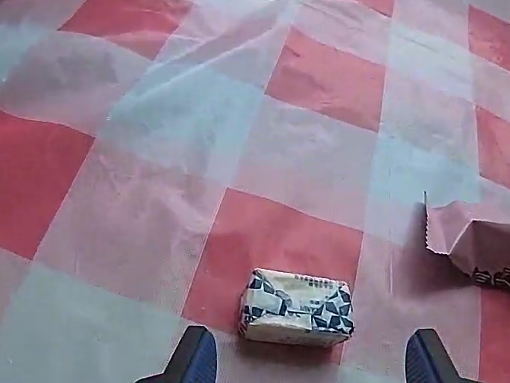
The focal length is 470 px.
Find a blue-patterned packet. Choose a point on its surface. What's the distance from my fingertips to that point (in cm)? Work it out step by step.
Where the fingertips would meet: pixel (307, 340), depth ≈ 13.1 cm
Blue-patterned packet: pixel (298, 318), depth ≈ 14.4 cm
Ahead = object depth - fingertip depth = 14.4 - 13.1 = 1.3 cm
Right of the fingertips ≈ -0.3 cm
Down from the fingertips ≈ -0.4 cm
Straight-line distance = √(ahead² + right² + down²) = √(1.3² + (-0.3)² + (-0.4)²) = 1.4 cm
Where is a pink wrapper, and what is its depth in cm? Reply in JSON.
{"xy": [499, 255], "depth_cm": 17.9}
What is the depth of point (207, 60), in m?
0.210
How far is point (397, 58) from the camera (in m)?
0.253
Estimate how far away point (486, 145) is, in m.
0.237
